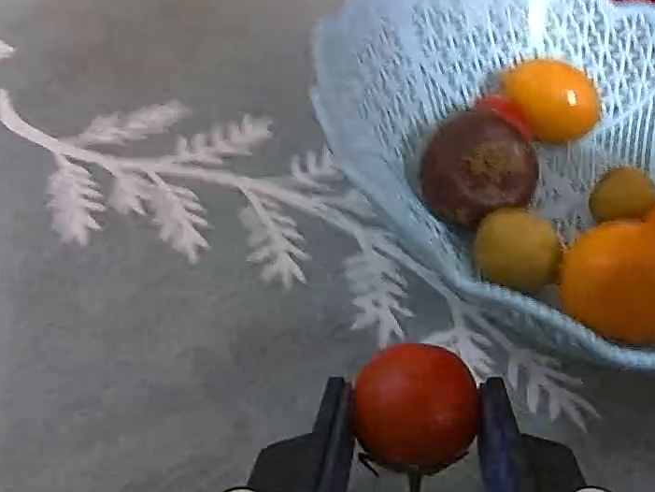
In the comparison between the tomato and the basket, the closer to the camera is the tomato.
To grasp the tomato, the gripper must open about 2.7 centimeters.
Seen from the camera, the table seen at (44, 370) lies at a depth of 13.9 centimeters.
